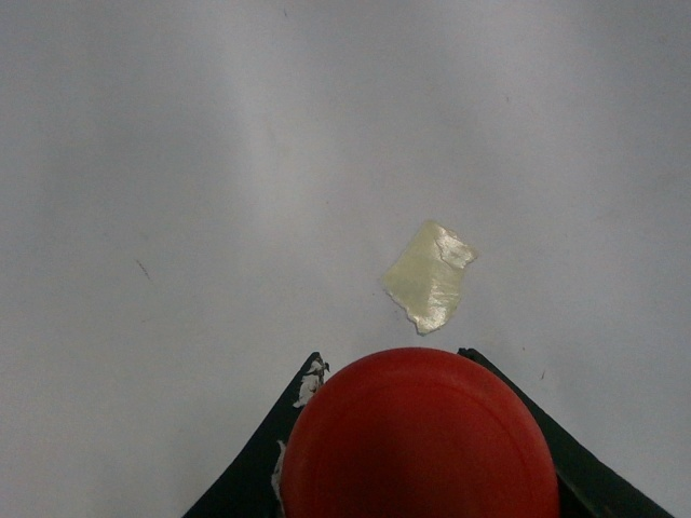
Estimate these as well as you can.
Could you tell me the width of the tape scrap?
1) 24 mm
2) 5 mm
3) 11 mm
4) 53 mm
1) 24 mm
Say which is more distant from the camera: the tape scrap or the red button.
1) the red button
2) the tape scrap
2) the tape scrap
